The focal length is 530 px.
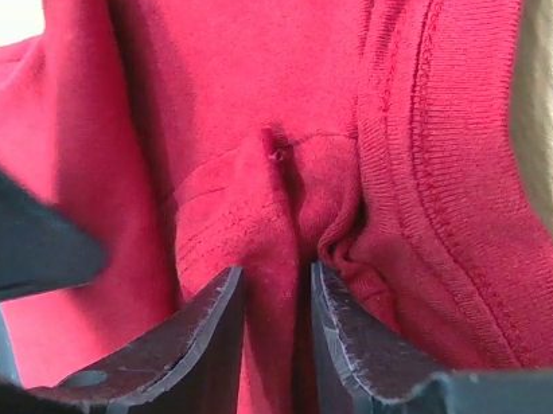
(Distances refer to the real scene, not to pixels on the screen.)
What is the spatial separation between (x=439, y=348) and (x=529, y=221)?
34 mm

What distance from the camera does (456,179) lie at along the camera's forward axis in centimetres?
10.9

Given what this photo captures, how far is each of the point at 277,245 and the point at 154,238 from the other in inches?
2.46

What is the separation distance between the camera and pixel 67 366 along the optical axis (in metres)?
0.226

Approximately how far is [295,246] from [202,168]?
0.048m

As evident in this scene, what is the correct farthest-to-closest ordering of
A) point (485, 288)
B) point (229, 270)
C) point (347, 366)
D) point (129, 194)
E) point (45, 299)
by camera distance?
1. point (45, 299)
2. point (129, 194)
3. point (229, 270)
4. point (485, 288)
5. point (347, 366)

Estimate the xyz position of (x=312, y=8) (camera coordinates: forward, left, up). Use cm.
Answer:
(13.4, -0.9, 5.0)

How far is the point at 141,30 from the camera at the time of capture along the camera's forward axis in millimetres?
184

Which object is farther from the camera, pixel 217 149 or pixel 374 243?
pixel 217 149

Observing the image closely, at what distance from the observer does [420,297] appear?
0.118 m

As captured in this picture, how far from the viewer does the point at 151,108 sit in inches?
7.42

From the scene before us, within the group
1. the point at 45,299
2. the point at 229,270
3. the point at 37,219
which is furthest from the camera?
the point at 45,299

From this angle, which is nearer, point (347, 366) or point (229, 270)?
point (347, 366)

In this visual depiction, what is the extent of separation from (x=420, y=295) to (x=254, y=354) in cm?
5.5

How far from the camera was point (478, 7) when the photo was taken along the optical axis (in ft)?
0.341

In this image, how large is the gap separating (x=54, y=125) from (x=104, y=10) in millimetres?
43

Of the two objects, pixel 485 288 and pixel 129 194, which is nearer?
pixel 485 288

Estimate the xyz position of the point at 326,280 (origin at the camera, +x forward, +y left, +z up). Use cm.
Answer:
(12.6, -1.2, -1.7)

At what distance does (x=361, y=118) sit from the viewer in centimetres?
12.2

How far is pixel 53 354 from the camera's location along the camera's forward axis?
236mm

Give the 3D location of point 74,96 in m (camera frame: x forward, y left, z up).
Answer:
(0.180, 0.067, 0.037)

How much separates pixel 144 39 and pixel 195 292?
0.088m

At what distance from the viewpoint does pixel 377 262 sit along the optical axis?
12.5cm
